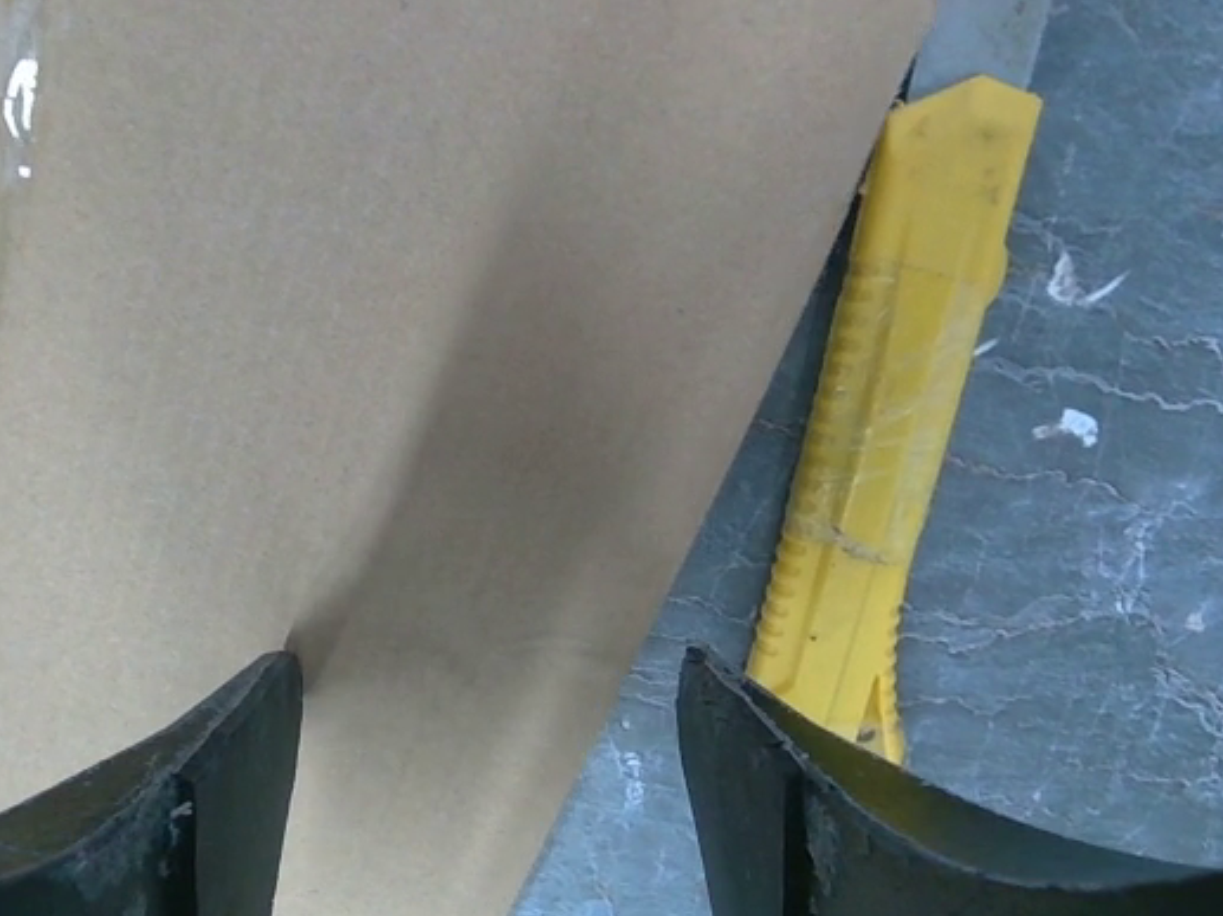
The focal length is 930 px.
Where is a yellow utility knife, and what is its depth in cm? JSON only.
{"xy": [923, 278], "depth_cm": 14.4}
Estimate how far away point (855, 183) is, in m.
0.132
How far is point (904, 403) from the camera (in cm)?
15.0
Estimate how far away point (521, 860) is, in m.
0.164
